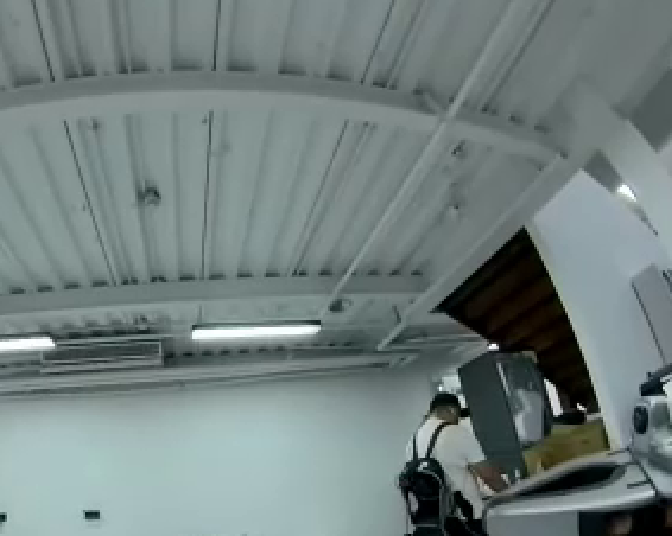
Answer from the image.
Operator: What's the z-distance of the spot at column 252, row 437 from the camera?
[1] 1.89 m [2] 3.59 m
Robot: [2]
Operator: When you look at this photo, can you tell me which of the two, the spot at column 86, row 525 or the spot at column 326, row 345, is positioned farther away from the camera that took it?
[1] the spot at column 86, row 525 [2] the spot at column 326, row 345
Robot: [2]
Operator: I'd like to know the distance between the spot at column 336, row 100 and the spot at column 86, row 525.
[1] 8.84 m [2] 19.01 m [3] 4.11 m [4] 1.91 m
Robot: [3]
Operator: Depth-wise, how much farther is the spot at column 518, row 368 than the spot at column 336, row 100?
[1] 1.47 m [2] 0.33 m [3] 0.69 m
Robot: [1]
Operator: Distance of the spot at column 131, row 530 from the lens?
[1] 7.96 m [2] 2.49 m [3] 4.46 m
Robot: [2]
